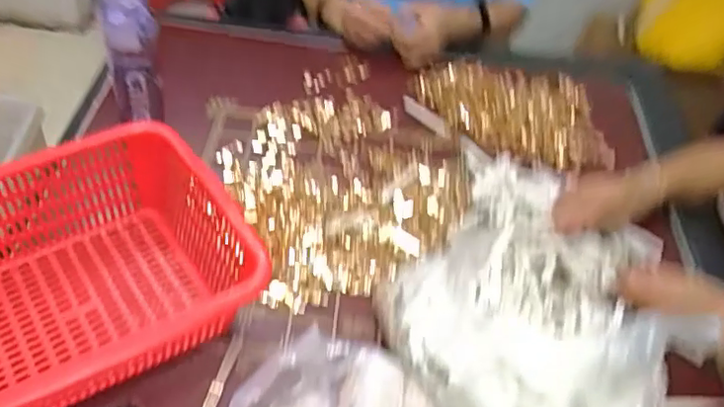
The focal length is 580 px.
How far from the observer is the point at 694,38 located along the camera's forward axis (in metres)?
1.848

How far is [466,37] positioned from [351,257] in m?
0.554

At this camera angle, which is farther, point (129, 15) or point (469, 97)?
point (469, 97)

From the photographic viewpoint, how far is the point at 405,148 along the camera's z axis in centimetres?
94.5

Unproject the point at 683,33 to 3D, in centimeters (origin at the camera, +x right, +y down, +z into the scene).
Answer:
(84.2, -44.8, 185.4)

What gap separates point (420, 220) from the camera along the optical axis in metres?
0.839

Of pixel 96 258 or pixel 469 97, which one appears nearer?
pixel 96 258

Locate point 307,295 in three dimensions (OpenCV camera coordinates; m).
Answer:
(-0.068, 0.114, 0.712)

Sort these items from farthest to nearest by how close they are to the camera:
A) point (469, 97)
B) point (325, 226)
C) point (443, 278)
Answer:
point (469, 97) → point (325, 226) → point (443, 278)

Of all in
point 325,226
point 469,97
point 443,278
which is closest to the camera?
point 443,278

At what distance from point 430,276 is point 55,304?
1.466ft

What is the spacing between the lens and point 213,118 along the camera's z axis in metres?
0.935

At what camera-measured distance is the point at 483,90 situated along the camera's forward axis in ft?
3.466

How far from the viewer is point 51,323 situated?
2.059ft

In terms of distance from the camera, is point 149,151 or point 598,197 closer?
point 149,151

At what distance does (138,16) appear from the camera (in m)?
0.729

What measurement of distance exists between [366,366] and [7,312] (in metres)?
0.429

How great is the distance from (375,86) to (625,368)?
0.607 m

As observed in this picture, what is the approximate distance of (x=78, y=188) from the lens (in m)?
0.691

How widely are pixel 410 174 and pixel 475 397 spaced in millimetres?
380

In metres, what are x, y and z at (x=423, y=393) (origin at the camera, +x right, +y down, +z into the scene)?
(0.058, 0.188, 0.583)

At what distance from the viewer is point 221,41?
1.103 meters

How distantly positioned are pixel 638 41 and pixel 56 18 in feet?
6.770
